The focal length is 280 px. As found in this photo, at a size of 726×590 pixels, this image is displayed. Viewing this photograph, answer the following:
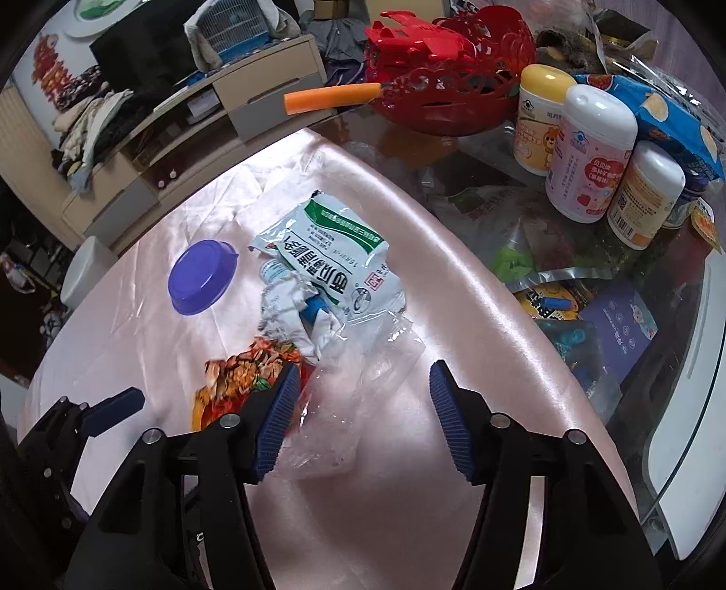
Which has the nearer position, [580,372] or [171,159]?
[580,372]

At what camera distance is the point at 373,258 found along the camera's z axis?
0.510ft

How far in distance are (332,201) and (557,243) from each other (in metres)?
0.252

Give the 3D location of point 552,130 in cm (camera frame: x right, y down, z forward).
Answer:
(15.2, -13.4, 15.4)

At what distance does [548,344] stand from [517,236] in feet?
0.627

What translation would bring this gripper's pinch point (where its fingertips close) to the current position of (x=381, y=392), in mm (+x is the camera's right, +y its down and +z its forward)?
(9, 14, 15)

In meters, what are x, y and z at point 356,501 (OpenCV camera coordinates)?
(-0.003, 0.105, 0.117)

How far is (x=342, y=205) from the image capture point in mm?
184

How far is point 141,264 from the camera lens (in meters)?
0.266

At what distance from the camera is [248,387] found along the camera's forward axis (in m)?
0.114

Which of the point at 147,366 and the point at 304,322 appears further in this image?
the point at 147,366

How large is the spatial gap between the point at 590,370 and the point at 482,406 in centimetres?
19.6

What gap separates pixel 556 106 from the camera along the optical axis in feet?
0.431

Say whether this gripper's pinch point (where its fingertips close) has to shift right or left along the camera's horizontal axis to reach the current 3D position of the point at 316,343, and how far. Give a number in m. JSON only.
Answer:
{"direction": "left", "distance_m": 0.025}

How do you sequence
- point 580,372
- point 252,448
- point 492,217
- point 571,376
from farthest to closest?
point 492,217 > point 580,372 > point 571,376 > point 252,448

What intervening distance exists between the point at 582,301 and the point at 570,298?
0.018 m

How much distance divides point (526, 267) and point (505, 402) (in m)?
0.191

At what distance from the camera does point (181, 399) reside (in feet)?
0.543

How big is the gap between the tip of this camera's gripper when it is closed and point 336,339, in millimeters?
28

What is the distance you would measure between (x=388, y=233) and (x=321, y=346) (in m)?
0.084

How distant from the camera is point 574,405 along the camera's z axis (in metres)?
0.097

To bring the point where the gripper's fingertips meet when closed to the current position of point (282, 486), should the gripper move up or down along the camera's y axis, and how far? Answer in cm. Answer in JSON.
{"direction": "down", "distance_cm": 7.0}

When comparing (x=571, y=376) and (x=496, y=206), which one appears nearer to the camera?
(x=571, y=376)

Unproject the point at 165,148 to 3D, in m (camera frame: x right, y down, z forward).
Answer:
(-0.941, -0.714, 0.943)

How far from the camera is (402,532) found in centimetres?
10.4

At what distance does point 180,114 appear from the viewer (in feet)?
3.005

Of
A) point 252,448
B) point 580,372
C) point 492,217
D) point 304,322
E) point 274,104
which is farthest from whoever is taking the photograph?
point 274,104
